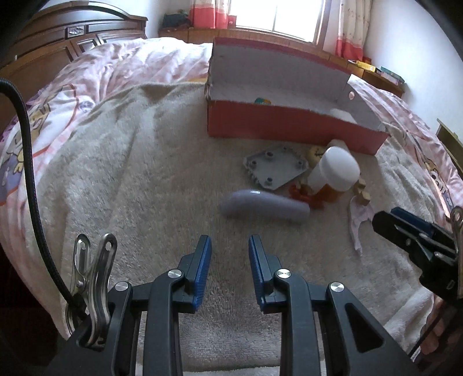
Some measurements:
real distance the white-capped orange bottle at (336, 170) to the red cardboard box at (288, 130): 8.0cm
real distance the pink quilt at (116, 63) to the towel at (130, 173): 55.2cm
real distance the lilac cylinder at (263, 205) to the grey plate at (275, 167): 5.6cm
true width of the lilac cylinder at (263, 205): 2.1cm
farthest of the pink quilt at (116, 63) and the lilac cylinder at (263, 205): The pink quilt
